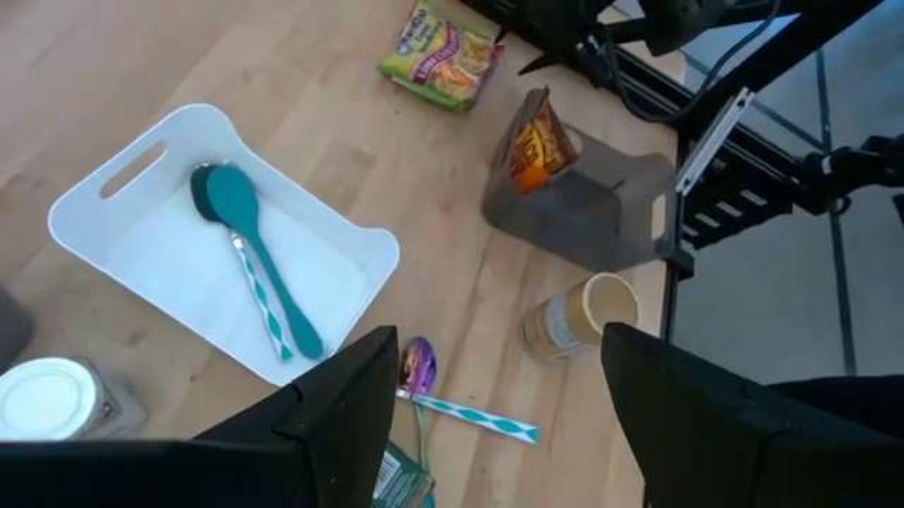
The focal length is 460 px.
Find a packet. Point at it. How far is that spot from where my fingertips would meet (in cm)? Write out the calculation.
Where the fingertips would meet: at (498, 338), depth ≈ 11.0 cm
Packet: at (441, 62), depth ≈ 49.6 cm
Ahead = object depth - fingertip depth = 49.6 - 11.0 = 38.6 cm
Right of the fingertips ≈ -2.6 cm
Down from the fingertips ≈ -23.2 cm
Straight-line distance = sqrt(ahead^2 + right^2 + down^2) = sqrt(38.6^2 + (-2.6)^2 + (-23.2)^2) = 45.1 cm
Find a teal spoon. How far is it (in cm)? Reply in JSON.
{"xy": [230, 195], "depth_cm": 38.0}
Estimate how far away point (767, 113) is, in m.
2.394
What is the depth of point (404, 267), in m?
0.439
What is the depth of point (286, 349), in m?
0.361
